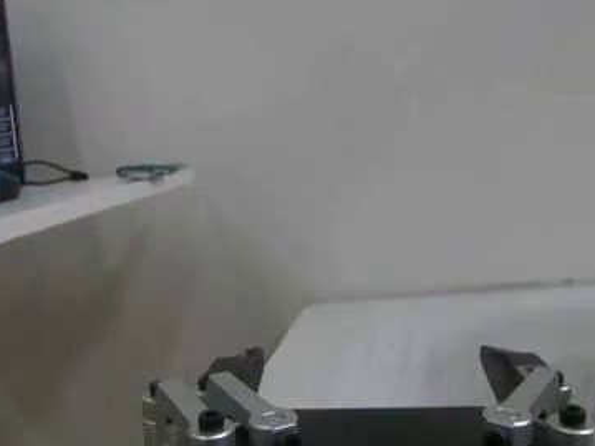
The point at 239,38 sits 0.730 m from the camera.
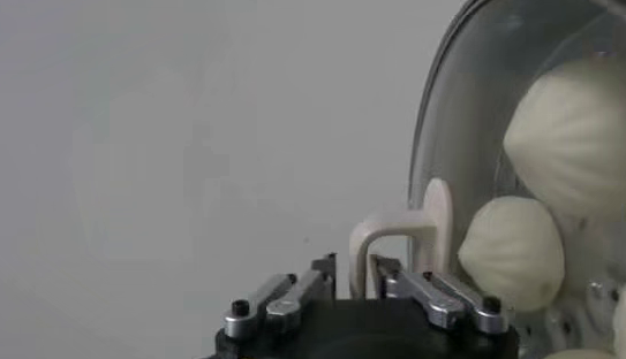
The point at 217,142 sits 0.508 m from the camera.
